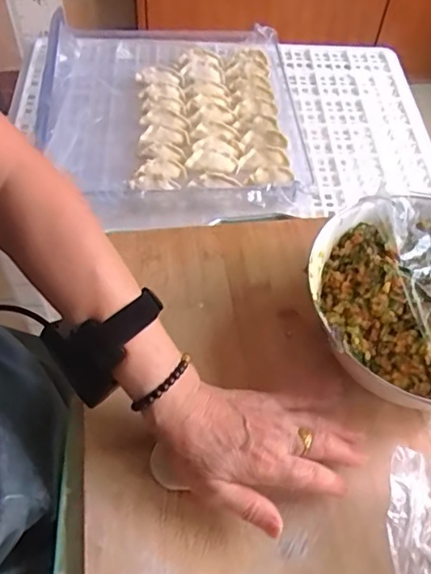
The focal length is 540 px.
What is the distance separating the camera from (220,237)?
55.1 centimetres

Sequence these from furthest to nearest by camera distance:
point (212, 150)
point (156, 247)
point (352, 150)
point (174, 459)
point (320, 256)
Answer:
1. point (352, 150)
2. point (212, 150)
3. point (156, 247)
4. point (320, 256)
5. point (174, 459)

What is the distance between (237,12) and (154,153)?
2.680 ft

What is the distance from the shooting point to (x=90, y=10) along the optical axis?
51.53 inches

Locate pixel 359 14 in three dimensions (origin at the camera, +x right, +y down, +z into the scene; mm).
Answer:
(382, -724, 1429)

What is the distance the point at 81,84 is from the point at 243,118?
0.270 m

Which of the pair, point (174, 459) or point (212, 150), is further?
point (212, 150)

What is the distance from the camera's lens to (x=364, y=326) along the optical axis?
0.453 m

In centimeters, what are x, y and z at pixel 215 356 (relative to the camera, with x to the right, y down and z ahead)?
(0.0, 6.1, 47.3)

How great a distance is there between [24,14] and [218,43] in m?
0.690

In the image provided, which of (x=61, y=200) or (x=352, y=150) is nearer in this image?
(x=61, y=200)

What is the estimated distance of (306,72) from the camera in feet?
3.093

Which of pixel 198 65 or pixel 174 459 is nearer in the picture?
pixel 174 459

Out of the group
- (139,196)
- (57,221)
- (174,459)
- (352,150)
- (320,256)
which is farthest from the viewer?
(352,150)

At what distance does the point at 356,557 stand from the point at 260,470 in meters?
0.107

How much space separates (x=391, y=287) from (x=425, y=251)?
0.163 feet

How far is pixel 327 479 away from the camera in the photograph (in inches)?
15.09

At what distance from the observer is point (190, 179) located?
0.738 m

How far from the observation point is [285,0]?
139.4 cm

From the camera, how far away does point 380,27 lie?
4.732ft

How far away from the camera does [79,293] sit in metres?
0.353

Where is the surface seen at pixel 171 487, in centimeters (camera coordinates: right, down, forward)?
(-3.3, 15.2, 40.7)

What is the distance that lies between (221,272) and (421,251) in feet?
0.607
